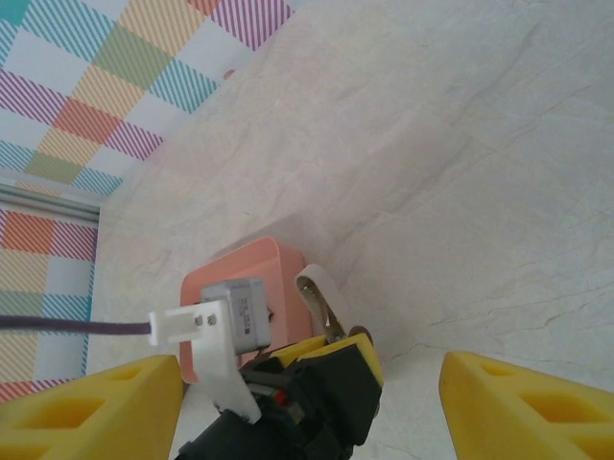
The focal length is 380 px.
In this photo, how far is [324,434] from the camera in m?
0.197

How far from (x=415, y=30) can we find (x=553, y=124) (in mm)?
172

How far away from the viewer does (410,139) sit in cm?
34.6

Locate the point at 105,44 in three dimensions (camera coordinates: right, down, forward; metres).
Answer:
(-0.284, -0.269, 0.538)

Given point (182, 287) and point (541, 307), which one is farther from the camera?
point (182, 287)

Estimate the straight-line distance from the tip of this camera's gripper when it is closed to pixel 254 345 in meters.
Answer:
0.126

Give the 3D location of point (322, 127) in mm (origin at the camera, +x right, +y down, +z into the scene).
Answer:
(23, -118, 428)

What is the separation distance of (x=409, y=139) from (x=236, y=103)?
1.032 ft

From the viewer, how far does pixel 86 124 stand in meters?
0.669

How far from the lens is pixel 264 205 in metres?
0.469

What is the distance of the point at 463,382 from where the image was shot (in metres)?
0.080

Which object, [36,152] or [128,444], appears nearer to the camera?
[128,444]

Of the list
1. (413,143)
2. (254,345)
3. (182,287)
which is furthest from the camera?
(182,287)

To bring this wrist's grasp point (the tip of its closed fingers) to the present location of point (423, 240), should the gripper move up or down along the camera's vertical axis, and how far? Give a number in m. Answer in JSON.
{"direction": "up", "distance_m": 0.028}

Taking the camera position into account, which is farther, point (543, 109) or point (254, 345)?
point (543, 109)

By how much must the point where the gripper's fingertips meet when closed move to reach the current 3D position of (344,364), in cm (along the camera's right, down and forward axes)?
(2.4, 4.5, 13.3)

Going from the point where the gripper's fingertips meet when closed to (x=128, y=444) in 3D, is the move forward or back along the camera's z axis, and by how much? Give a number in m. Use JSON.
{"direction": "back", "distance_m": 0.025}

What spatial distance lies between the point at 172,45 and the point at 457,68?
0.417 metres

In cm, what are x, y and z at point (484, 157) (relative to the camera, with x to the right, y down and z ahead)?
(14.4, -5.8, 29.7)

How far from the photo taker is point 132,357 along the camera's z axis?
62.0cm

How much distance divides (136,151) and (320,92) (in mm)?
467

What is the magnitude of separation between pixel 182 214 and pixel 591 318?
0.534 meters

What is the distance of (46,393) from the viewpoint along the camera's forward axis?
0.070 metres

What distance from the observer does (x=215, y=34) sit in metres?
0.543

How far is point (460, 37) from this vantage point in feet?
1.093

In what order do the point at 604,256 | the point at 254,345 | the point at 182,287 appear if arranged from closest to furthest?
the point at 254,345, the point at 604,256, the point at 182,287

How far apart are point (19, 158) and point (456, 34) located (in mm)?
796
